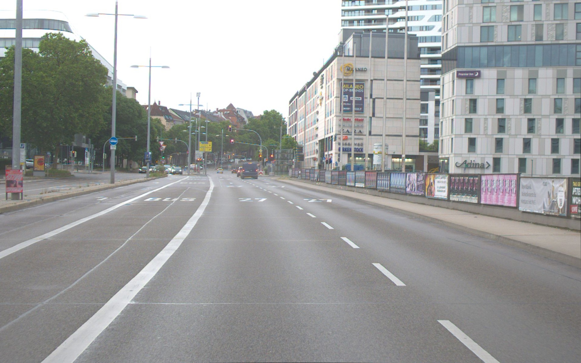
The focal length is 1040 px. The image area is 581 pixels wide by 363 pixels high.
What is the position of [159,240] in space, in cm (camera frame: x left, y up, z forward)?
(250, -122, 2013)

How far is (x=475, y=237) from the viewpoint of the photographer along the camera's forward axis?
22066 millimetres

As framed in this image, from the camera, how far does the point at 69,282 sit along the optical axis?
13.5 m

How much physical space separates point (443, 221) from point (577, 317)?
1804cm

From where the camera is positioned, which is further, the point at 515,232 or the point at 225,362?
the point at 515,232

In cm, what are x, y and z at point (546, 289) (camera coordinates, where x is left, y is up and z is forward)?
(-324, -139, 1301)

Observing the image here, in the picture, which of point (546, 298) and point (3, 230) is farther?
point (3, 230)

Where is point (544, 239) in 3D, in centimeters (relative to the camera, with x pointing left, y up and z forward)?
(-492, -118, 1993)

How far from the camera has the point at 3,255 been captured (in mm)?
17084

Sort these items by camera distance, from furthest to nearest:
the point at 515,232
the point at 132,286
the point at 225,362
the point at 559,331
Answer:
the point at 515,232
the point at 132,286
the point at 559,331
the point at 225,362

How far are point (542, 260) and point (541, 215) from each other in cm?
928

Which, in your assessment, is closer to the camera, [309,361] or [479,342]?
[309,361]

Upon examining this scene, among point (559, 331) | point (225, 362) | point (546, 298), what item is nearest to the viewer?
point (225, 362)

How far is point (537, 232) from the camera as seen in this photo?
21.8 m

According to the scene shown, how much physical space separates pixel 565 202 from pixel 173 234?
9.18 m

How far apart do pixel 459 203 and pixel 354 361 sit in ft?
90.6

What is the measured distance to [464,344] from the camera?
907 centimetres

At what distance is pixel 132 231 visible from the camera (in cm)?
2289

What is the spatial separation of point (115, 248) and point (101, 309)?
7.76m

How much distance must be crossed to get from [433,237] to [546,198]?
16.2 feet

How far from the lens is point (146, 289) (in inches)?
500

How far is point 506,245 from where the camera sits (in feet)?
66.3

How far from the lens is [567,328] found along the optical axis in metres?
9.89
